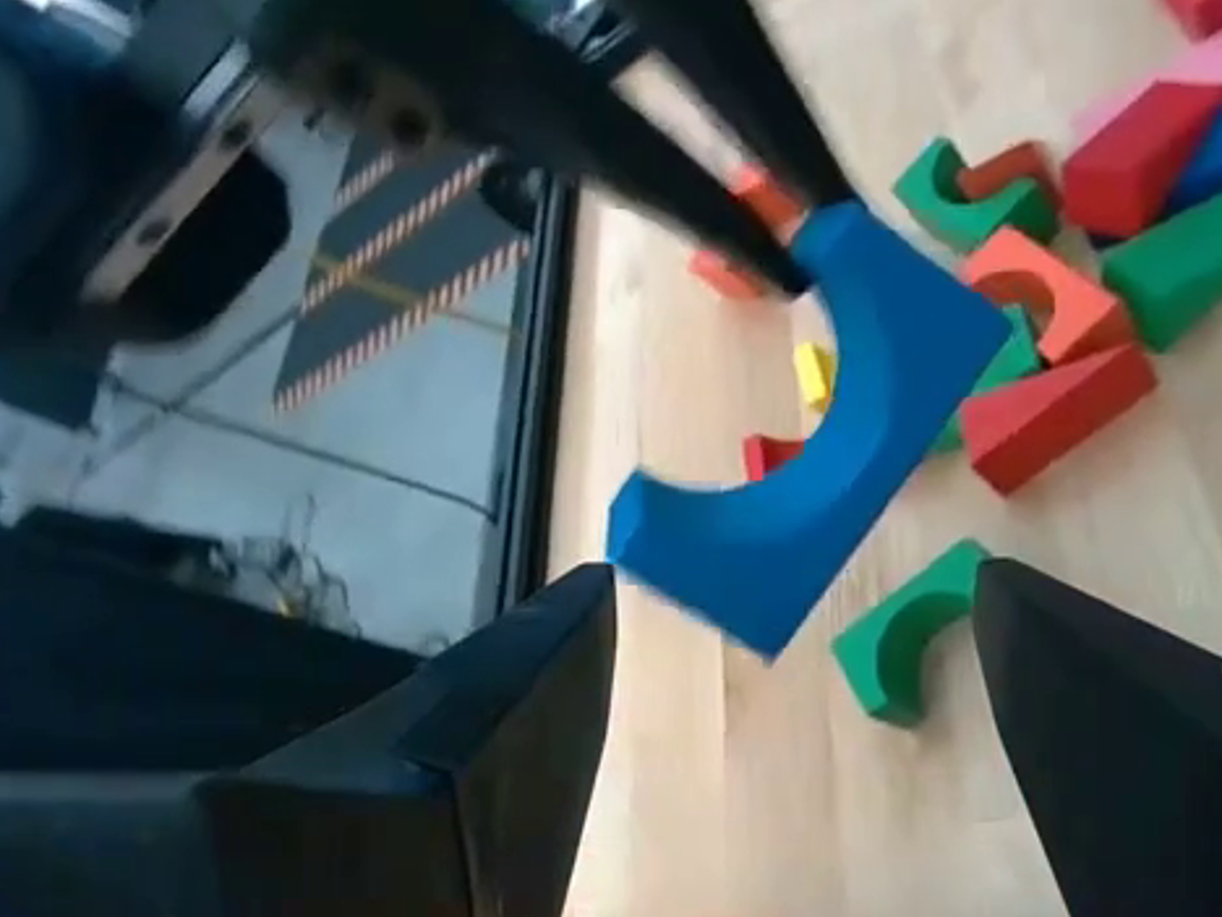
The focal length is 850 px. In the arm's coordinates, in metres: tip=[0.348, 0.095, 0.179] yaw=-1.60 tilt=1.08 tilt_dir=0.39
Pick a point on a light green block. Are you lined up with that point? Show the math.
Light green block: at (1176, 270)
Going straight down, the gripper lands at: (1172, 822)
Gap right in the image ≈ 0.051 m
Gap up in the image ≈ 0.160 m
Image right, in the arm's axes = (cos(yaw), sin(yaw)) = (cos(-1.60), sin(-1.60)) = (-0.029, -1.000)
Image up, in the arm's axes = (-sin(yaw), cos(yaw)) = (1.000, -0.029)
Move = gap right × image right + gap up × image up = 0.051 × (-0.029, -1.000) + 0.160 × (1.000, -0.029) = (0.159, -0.056) m
Goal = tip + move = (0.348, 0.095) + (0.159, -0.056) = (0.507, 0.039) m
Length of the move = √(0.159² + (-0.056)²) = 0.169 m
Lined up (within 0.02 m)? 0.169 ≥ 0.02, so no
